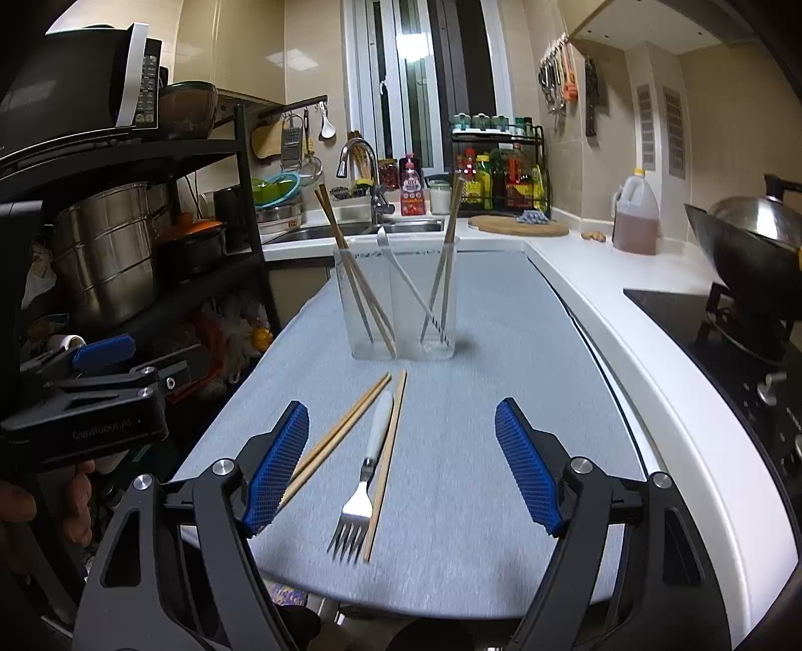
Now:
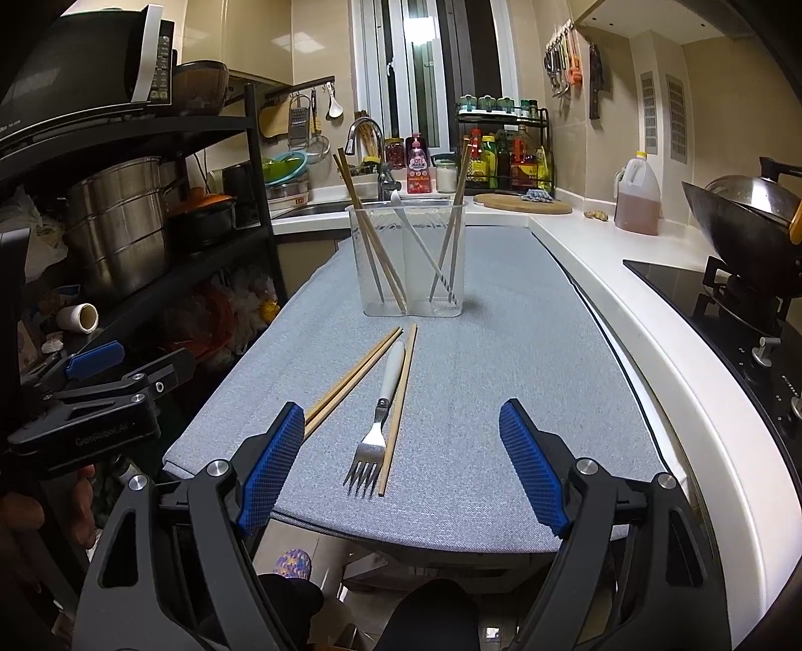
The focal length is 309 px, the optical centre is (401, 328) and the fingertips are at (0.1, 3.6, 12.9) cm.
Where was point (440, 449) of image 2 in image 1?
[427, 513]
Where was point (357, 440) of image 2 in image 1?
[341, 502]
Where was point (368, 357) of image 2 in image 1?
[355, 408]
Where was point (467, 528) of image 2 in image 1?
[452, 595]
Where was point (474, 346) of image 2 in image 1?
[466, 394]
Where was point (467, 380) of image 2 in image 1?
[457, 434]
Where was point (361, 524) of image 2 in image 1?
[345, 589]
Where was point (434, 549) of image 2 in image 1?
[418, 616]
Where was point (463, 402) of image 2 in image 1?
[453, 460]
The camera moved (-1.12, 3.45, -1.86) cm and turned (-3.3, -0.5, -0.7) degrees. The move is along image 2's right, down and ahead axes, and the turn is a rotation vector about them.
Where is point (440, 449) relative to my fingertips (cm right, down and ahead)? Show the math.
In image 1: (427, 513)
Lens distortion: too large to triangulate
Depth by eye: about 23.6 cm
Right of the camera: about 3.2 cm
Down from the camera: about 9.9 cm
Offset = (right, down, depth) - fingertips = (3.2, 9.9, 23.6) - (0.1, 3.6, 12.9) = (3.1, 6.3, 10.7) cm
Is that point where the fingertips would close? no
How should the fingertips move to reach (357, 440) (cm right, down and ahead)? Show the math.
In image 1: (341, 502)
Lens distortion: too large to triangulate
Depth by eye: about 25.0 cm
Right of the camera: about -3.8 cm
Down from the camera: about 9.6 cm
Offset = (right, down, depth) - fingertips = (-3.8, 9.6, 25.0) - (0.1, 3.6, 12.9) = (-3.9, 6.0, 12.1) cm
Is that point where the fingertips would close? no
